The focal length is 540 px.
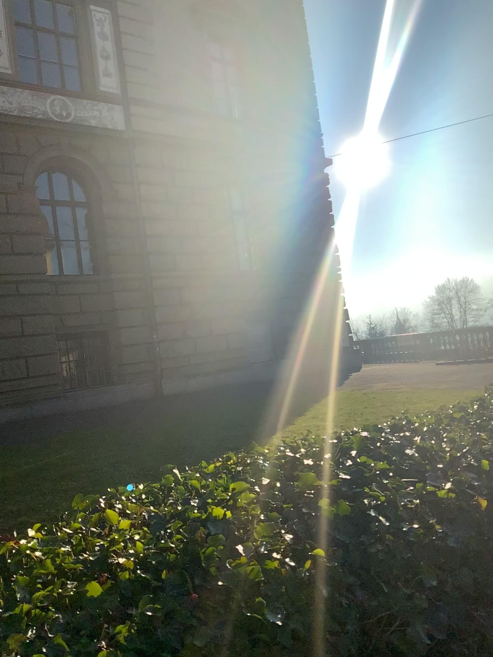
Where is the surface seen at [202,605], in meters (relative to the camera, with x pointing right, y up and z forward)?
(-0.08, -0.56, 1.06)

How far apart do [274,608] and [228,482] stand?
1.95ft

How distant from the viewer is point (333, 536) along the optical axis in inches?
53.7

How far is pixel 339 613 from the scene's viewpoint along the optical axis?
1.17 meters

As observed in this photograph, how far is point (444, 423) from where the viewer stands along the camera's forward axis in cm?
214

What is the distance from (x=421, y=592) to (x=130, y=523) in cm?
71

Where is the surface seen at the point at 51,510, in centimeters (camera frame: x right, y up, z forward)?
(-137, -134, 385)

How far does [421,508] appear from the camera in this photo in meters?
1.48

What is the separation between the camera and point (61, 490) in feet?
14.2

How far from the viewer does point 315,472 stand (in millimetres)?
1703

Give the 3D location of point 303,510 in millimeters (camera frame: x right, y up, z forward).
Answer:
(156, -511, 1468)

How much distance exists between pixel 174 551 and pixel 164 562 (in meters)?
0.05

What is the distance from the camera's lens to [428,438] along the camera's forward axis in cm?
200

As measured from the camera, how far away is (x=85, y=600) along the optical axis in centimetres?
103

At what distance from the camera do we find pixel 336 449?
1.94m
